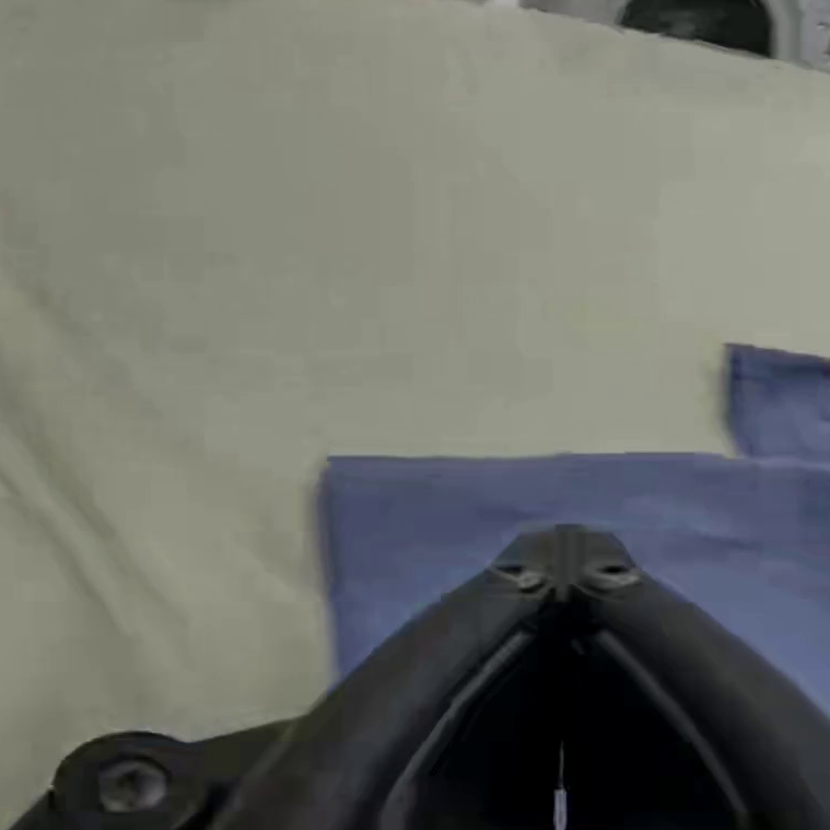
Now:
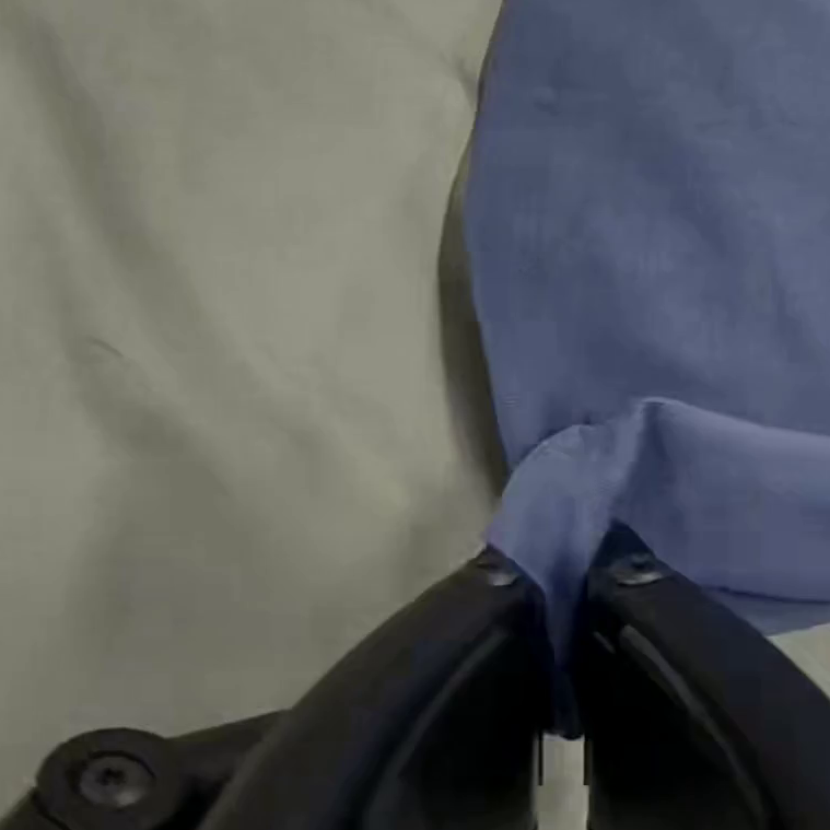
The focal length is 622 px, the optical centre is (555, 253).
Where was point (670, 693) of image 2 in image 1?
on the gripper
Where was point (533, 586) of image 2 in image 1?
on the gripper
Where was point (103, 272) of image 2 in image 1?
out of view
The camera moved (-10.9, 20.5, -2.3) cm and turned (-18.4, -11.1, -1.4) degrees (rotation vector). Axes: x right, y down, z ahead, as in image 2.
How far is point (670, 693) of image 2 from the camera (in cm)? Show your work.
In image 1: it moves with the camera, so can't triangulate
Estimated depth ≈ 6.3 cm
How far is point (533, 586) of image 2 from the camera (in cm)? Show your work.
In image 1: it moves with the camera, so can't triangulate
Estimated depth ≈ 8.6 cm
